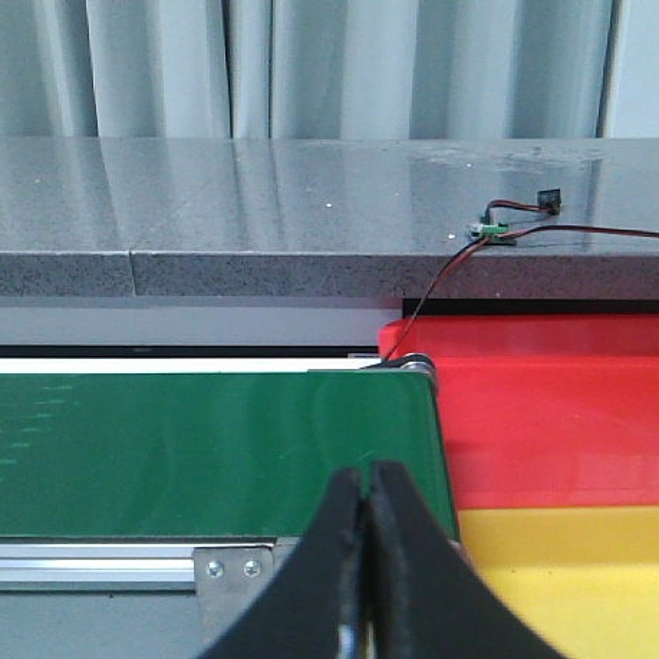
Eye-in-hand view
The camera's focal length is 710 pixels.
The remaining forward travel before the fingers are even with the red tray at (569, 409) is 36.6 centimetres.
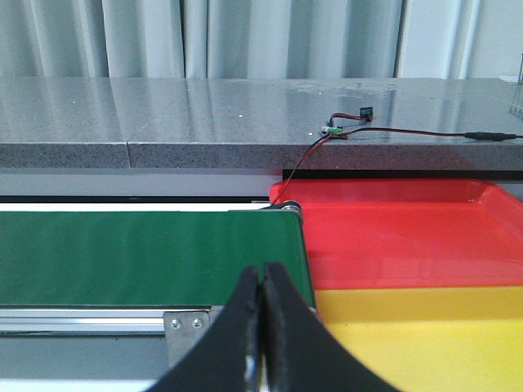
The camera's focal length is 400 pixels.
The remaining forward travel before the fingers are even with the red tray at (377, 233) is 36.4 centimetres.
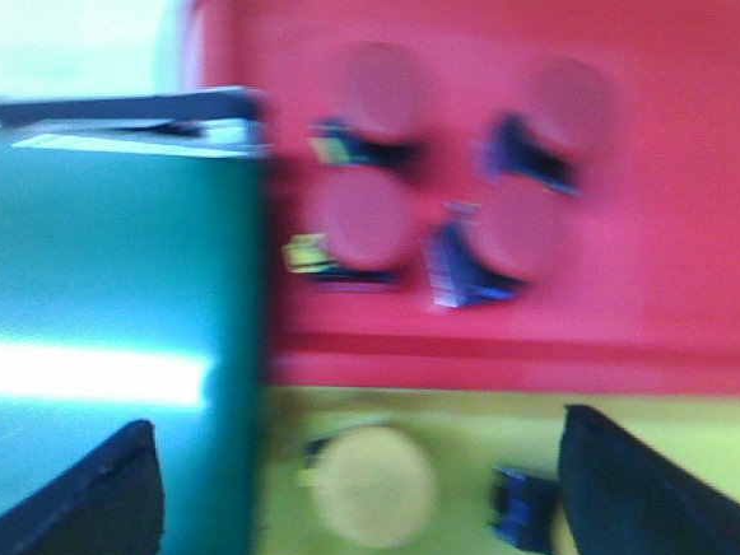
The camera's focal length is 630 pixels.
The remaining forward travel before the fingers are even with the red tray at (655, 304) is 19.2 centimetres.
